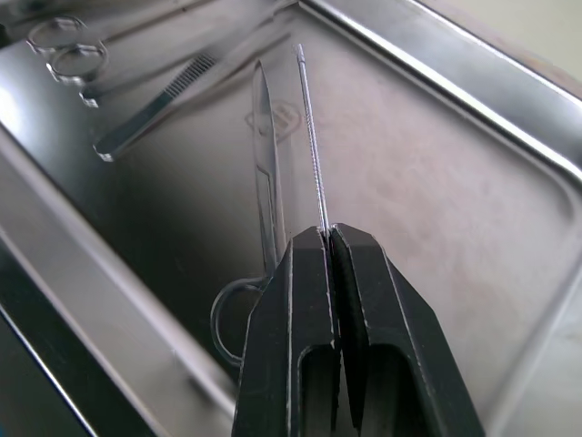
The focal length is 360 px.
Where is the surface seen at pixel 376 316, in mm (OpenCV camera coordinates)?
(15, 17, 61)

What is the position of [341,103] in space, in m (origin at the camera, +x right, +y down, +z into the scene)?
(0.024, -0.052, 0.167)

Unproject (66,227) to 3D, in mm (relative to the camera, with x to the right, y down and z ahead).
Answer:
(-75, 4, 118)

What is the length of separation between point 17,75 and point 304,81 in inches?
4.90

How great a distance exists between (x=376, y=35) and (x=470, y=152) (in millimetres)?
75

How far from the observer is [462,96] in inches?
6.56

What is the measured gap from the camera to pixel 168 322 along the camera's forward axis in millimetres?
107

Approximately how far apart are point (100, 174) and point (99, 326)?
0.057 m

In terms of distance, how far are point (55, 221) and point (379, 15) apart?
17.2 centimetres

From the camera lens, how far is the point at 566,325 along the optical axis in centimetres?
12.3

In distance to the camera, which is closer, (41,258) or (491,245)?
(41,258)

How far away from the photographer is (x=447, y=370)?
55 mm

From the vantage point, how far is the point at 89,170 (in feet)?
0.428

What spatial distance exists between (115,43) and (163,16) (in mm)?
31

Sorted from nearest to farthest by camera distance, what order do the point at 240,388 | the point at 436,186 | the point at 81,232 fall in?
the point at 240,388 < the point at 81,232 < the point at 436,186

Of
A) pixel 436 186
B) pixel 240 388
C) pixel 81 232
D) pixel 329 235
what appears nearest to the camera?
pixel 240 388

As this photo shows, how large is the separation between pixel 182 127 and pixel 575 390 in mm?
165

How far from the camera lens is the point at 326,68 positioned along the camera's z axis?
0.577 feet

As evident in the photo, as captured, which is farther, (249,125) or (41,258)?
(249,125)

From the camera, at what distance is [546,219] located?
0.480 feet

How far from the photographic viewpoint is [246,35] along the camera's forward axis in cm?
18.2

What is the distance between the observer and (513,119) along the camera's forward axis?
0.529ft

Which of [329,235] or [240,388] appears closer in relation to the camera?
[240,388]
